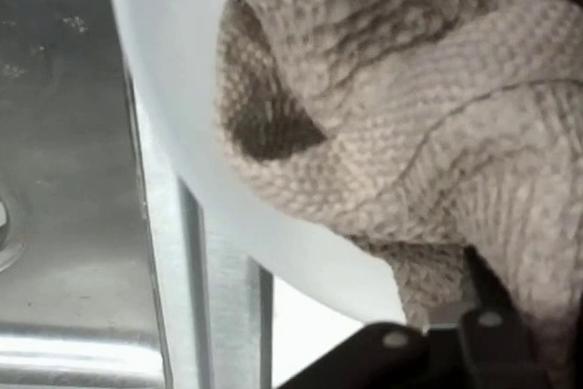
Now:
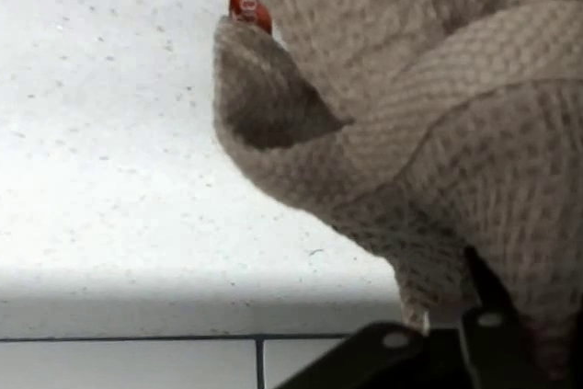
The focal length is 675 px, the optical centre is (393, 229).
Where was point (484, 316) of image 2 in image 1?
on the gripper
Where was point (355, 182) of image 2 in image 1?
moved
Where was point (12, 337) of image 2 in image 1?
out of view
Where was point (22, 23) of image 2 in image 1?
out of view
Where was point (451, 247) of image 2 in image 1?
moved
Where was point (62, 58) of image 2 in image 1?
out of view
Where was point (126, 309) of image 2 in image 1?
out of view
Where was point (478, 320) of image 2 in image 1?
on the gripper
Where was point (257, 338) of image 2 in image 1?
out of view
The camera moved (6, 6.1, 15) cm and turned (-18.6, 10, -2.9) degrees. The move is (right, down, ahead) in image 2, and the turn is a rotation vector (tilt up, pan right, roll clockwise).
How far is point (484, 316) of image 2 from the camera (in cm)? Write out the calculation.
Match in image 1: it moves with the camera, so can't triangulate
Depth ≈ 12.9 cm
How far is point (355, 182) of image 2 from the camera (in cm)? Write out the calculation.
Match in image 1: it moved, so can't triangulate
Depth ≈ 13.7 cm
